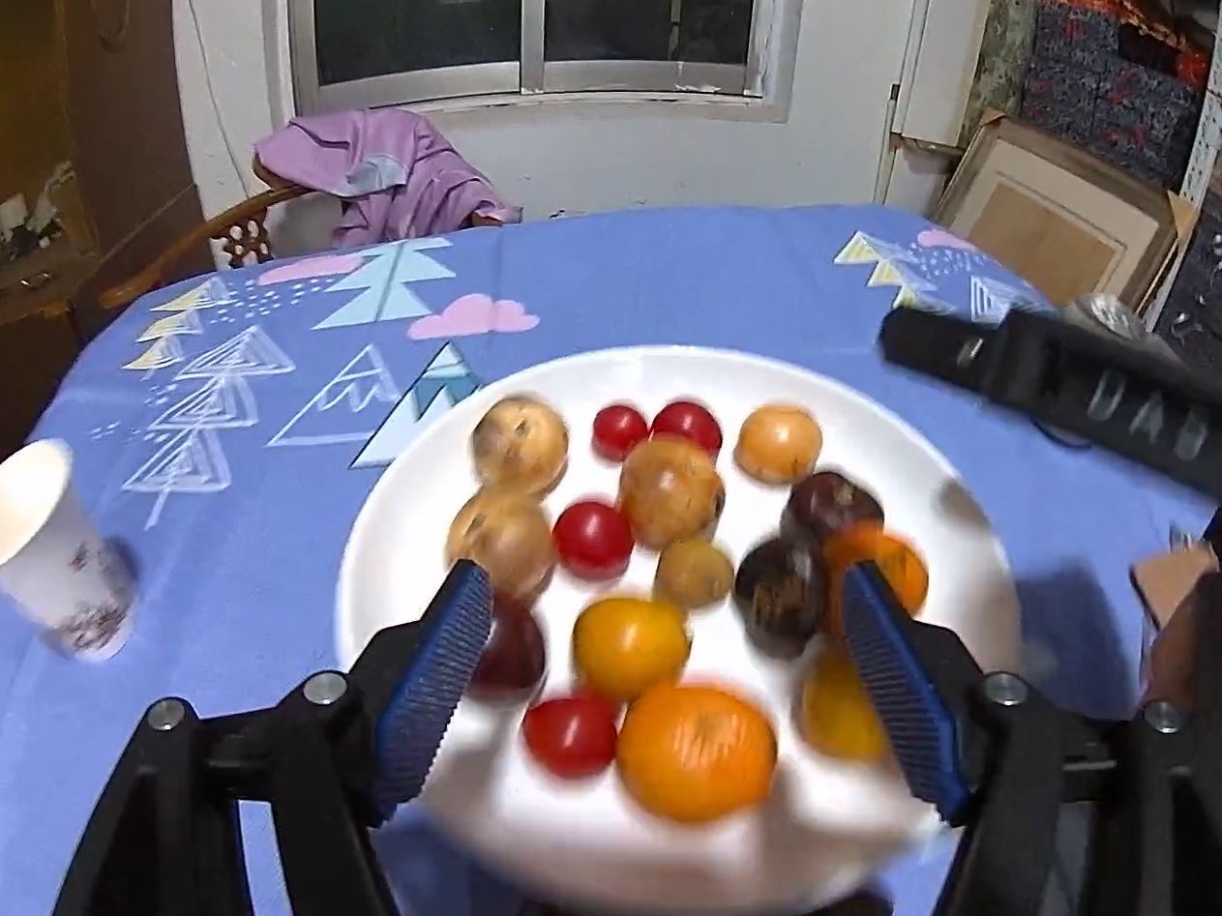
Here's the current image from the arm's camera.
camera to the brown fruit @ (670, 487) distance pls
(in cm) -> 22.6 cm
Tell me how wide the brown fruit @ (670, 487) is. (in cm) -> 4.0 cm
